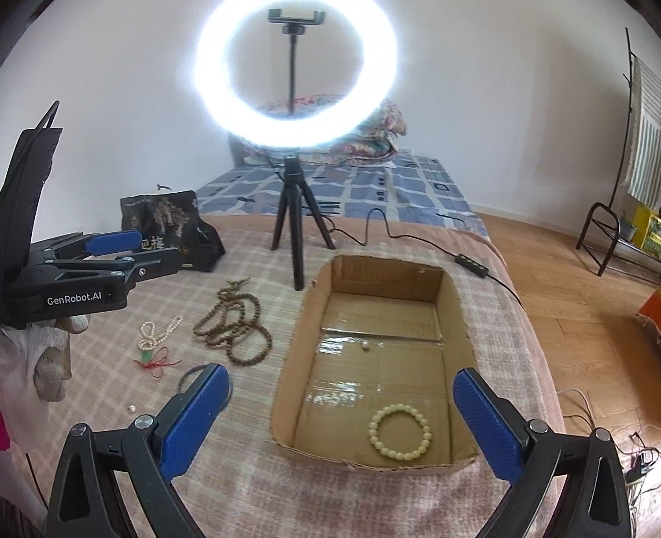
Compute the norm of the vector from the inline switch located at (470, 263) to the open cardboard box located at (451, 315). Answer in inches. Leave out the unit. 7.9
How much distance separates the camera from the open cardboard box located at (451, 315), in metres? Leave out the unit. 0.301
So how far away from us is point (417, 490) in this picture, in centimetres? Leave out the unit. 17.2
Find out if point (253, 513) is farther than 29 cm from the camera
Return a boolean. false
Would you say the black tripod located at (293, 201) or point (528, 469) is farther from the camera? black tripod located at (293, 201)
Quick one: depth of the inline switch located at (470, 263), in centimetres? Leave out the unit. 45.2
